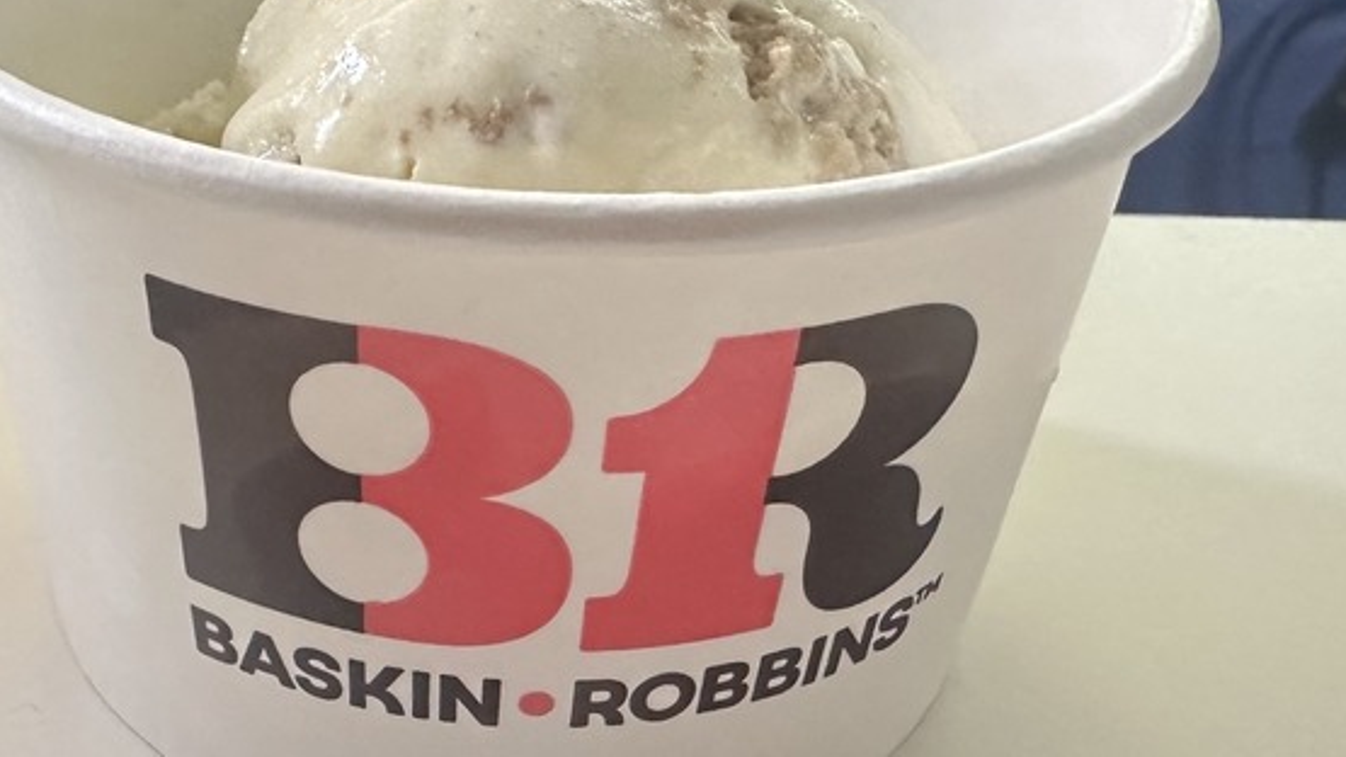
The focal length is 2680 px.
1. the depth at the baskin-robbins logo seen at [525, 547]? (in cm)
Approximately 19.8 centimeters.
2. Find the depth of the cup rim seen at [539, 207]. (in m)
Approximately 0.178 meters.
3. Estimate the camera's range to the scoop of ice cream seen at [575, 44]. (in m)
Approximately 0.212 meters.
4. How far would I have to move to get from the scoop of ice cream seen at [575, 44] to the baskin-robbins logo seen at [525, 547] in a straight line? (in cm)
Approximately 4.1 centimeters.
